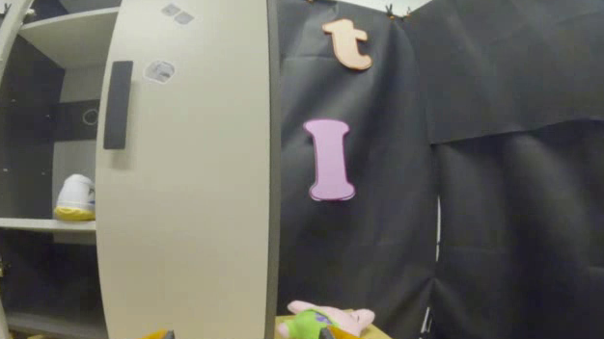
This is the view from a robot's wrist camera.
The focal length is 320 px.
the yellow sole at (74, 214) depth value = 0.354 metres.
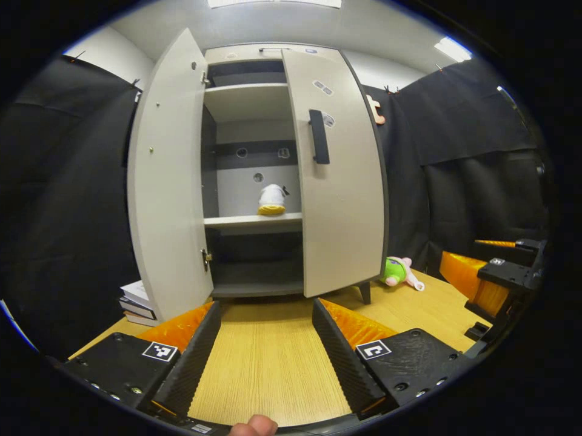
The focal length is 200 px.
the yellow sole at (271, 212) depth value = 0.434 metres.
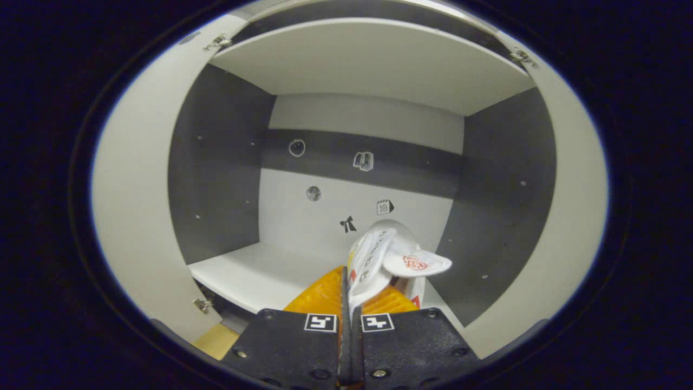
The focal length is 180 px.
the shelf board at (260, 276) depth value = 0.277 metres.
